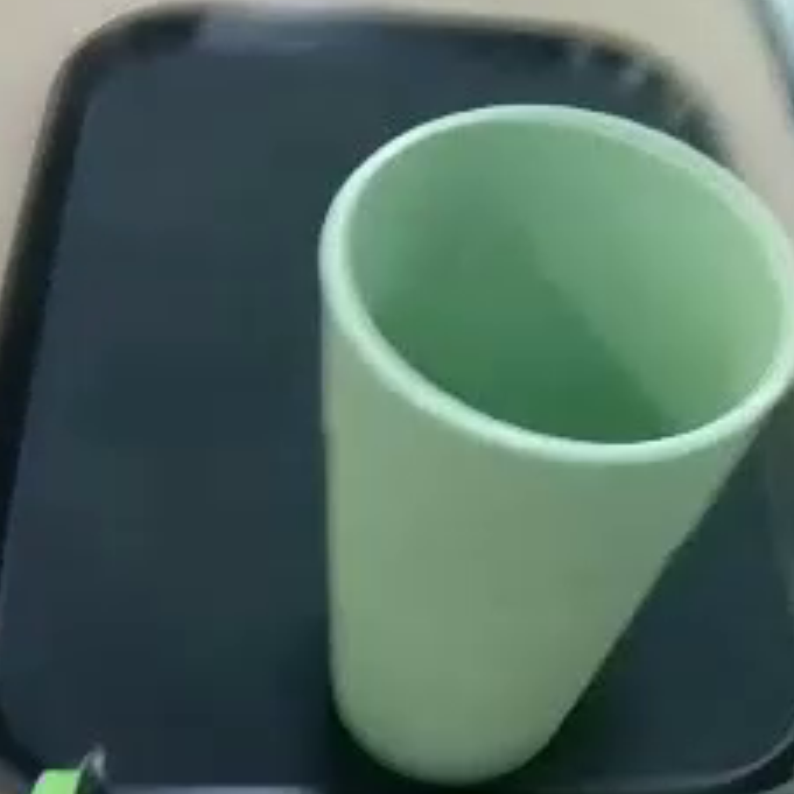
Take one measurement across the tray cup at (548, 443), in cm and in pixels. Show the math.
Physical span: about 7.7 cm
Edges: (327, 449), (754, 439)
Apparent span = sqrt((754 - 327)^2 + (449 - 439)^2) = 427 px
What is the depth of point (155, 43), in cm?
49.9
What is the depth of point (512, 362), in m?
0.293
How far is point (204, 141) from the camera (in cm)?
46.8
